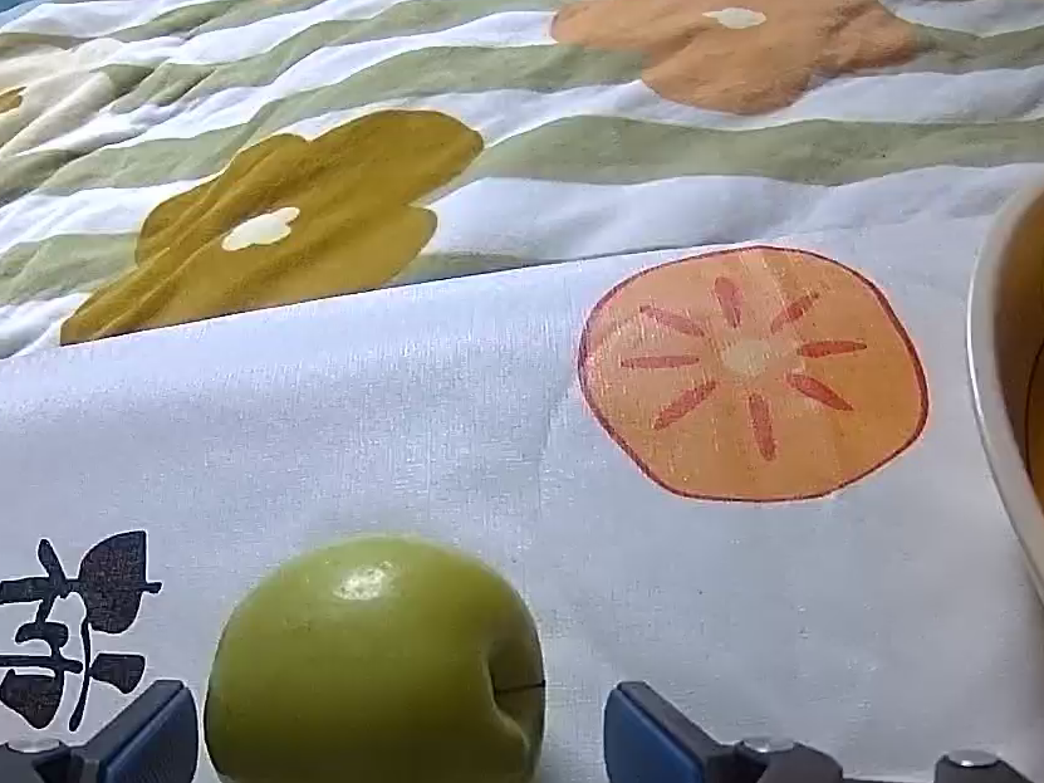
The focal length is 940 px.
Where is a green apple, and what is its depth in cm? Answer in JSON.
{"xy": [376, 695], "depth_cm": 11.4}
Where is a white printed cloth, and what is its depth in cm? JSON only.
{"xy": [382, 410], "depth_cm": 22.3}
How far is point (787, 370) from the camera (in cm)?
20.0
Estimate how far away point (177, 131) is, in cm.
75.2
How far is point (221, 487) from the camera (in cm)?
22.0
